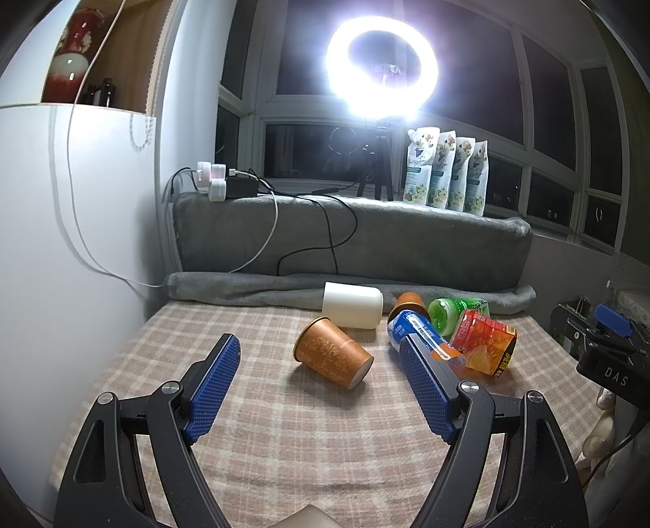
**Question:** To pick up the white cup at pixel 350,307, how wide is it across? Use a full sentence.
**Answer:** Edge to edge, the white cup at pixel 350,307 spans 97 millimetres.

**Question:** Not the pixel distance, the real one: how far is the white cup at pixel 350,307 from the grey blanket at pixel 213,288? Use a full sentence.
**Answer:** The actual distance between the white cup at pixel 350,307 and the grey blanket at pixel 213,288 is close to 263 millimetres.

